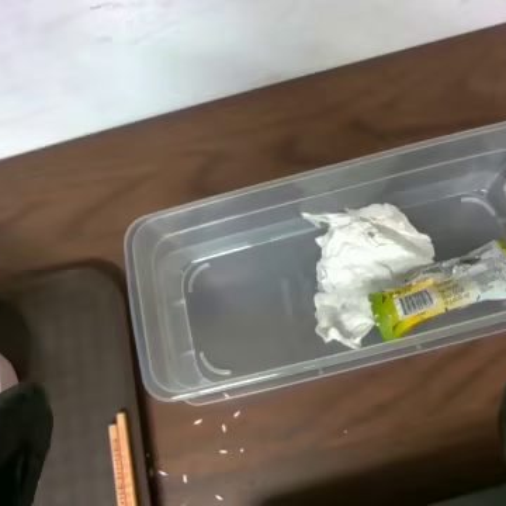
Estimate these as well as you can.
which way from the dark brown serving tray @ (x=47, y=316) are the jaws in the image, right or left? -> right
How do I get the dark brown serving tray @ (x=47, y=316) to the location of the white tissue @ (x=374, y=246)? Answer in camera directions: left/right, up/down, forward/back. In cm, please. -> right: 29.4 cm, up: 6.5 cm and back: 4.6 cm
